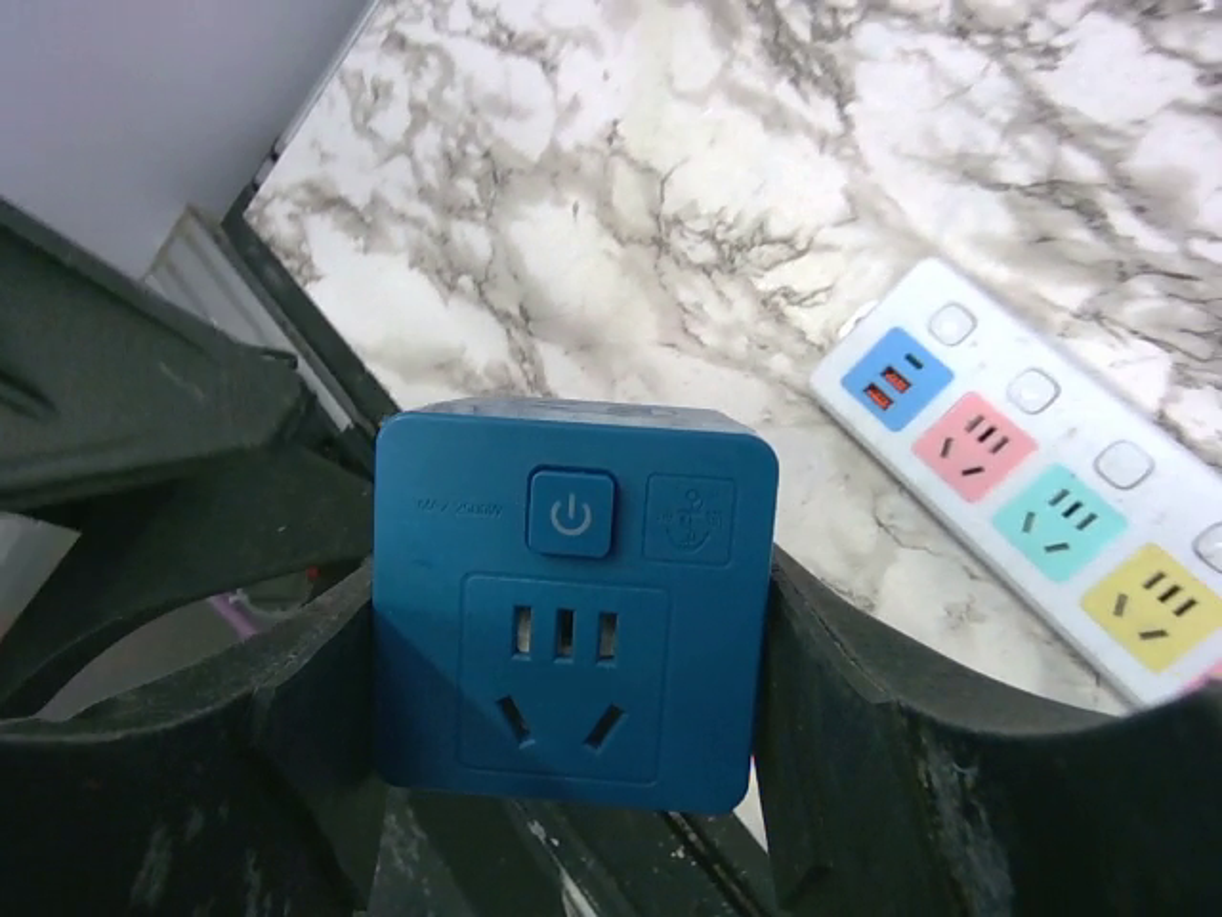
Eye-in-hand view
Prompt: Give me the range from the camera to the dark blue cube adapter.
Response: Around 0.105 m.

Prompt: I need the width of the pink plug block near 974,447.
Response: I'd say 0.034 m.

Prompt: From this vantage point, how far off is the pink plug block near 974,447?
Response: I'd estimate 0.300 m.

